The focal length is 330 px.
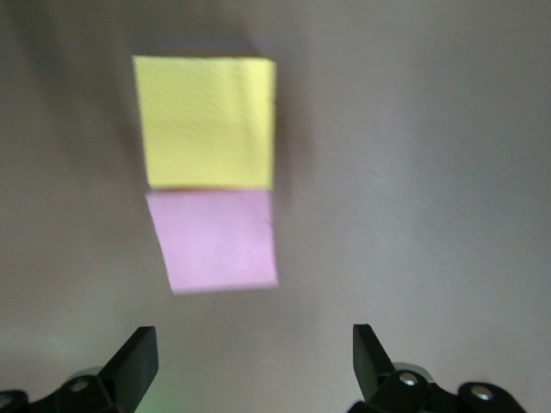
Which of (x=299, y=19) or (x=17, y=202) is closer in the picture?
(x=299, y=19)

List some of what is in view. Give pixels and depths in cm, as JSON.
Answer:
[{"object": "yellow block", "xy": [206, 121], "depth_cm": 15.6}]

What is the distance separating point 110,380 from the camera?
112 mm

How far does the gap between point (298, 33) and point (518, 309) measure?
26.9 cm

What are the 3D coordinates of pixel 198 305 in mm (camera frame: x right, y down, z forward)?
(-64, 79, 271)

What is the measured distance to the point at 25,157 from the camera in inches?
8.93

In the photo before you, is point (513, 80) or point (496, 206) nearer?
point (513, 80)

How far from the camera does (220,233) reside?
207mm

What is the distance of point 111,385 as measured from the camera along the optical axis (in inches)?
4.37

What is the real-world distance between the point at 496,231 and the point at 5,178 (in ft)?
1.159

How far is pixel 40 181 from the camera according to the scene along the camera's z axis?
0.765 feet

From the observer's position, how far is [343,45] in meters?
0.199

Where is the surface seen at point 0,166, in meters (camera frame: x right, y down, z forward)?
(-0.193, -0.029, 0.229)

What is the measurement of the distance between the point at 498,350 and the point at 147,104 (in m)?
0.329

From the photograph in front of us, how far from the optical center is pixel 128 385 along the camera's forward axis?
12.0 cm

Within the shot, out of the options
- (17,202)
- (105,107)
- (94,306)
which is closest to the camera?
(105,107)

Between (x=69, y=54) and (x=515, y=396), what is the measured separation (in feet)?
1.467

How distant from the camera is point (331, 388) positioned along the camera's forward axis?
306 millimetres
